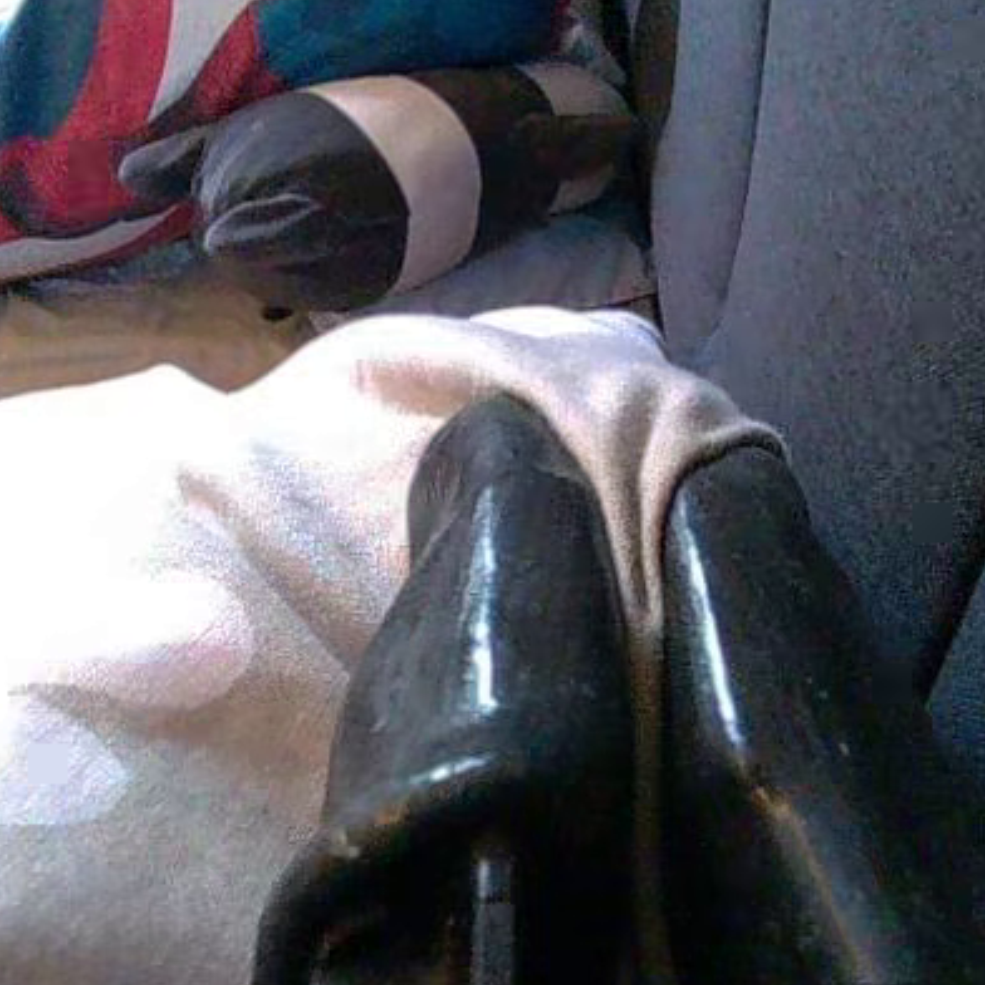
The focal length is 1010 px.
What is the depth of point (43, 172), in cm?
67.0
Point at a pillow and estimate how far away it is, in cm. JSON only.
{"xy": [345, 194], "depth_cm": 60.1}
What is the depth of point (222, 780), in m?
0.085
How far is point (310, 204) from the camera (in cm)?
59.4
